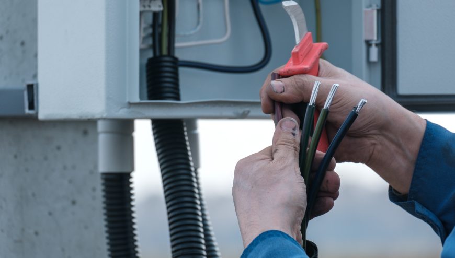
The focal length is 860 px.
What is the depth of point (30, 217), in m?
1.234
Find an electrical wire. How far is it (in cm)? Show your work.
Pixel: (329, 157)
Edge pixels: (304, 220), (362, 98)
Apparent size = sqrt((362 - 304)^2 + (220 - 98)^2) = 135 px
True size ≈ 12.7 cm
Depth = focal length * true size / apparent size = 860 * 12.7 / 135 = 80.9 cm
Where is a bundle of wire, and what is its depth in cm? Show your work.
Pixel: (313, 147)
Edge pixels: (304, 248), (333, 84)
Apparent size = sqrt((333 - 304)^2 + (248 - 84)^2) = 167 px
True size ≈ 15.8 cm
Depth = focal length * true size / apparent size = 860 * 15.8 / 167 = 81.4 cm
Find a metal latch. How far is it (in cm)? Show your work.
Pixel: (372, 31)
Edge pixels: (371, 6), (373, 61)
Apparent size = sqrt((373 - 371)^2 + (61 - 6)^2) = 55 px
True size ≈ 6.8 cm
Depth = focal length * true size / apparent size = 860 * 6.8 / 55 = 106.3 cm
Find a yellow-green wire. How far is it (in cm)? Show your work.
Pixel: (315, 143)
Edge pixels: (306, 186), (324, 108)
Apparent size = sqrt((324 - 306)^2 + (186 - 108)^2) = 80 px
True size ≈ 7.4 cm
Depth = focal length * true size / apparent size = 860 * 7.4 / 80 = 79.5 cm
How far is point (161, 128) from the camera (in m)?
1.120
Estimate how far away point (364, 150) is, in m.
0.984
